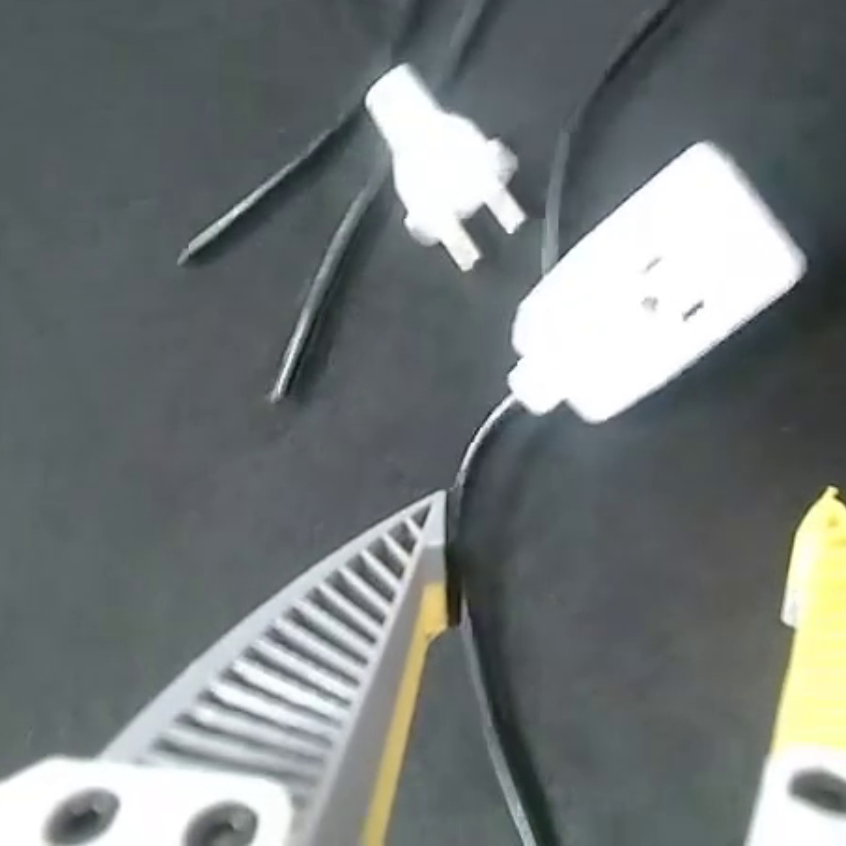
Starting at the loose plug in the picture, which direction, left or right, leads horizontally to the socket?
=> right
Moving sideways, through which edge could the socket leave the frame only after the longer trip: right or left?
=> left
